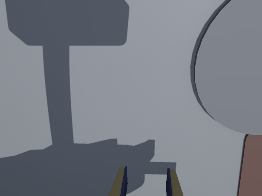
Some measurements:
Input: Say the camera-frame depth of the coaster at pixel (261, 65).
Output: approximately 12.5 centimetres
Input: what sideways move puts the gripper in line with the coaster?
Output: 6.9 centimetres right
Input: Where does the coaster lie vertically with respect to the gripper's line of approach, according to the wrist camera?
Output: 6.0 centimetres up
